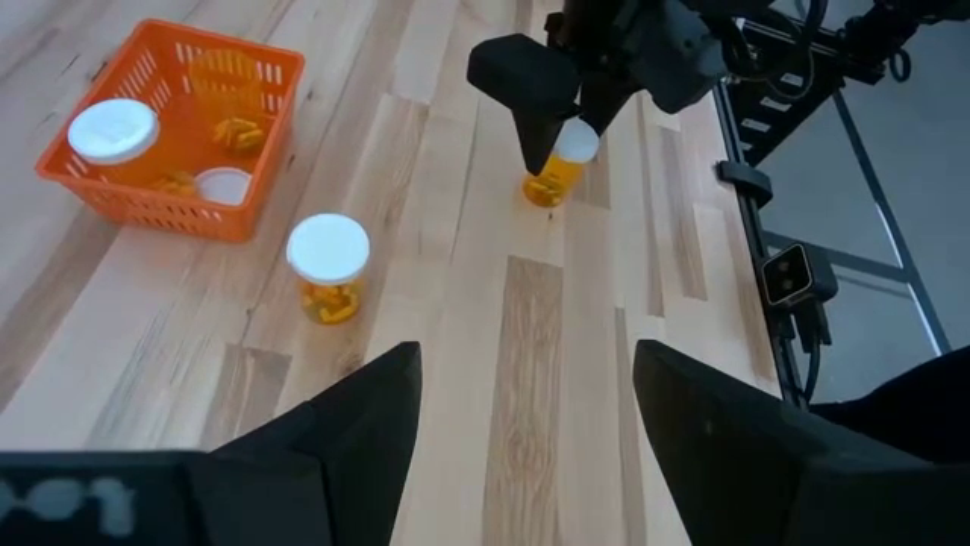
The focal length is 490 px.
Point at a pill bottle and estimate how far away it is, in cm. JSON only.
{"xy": [328, 247], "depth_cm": 27.7}
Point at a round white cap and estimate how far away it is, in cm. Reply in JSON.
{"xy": [578, 143], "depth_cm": 37.6}
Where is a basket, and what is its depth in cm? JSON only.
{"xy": [146, 73], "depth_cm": 34.4}
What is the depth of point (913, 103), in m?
2.54
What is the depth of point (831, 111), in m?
2.30
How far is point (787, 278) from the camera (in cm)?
40.8
